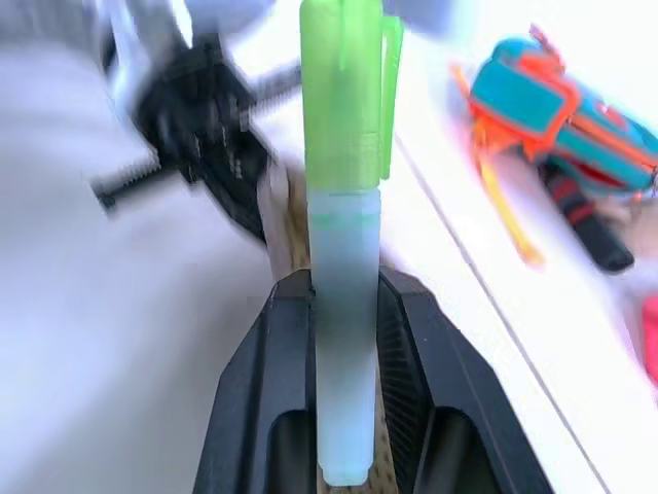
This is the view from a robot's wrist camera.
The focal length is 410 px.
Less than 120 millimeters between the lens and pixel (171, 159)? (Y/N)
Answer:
N
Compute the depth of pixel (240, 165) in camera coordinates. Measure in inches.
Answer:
8.0 inches
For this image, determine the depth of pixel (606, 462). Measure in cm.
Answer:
27.0 centimeters
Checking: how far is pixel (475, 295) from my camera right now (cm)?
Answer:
31.8 centimeters
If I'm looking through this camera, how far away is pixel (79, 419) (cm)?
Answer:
17.1 centimeters
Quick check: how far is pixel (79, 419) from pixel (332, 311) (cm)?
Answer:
14.6 centimeters
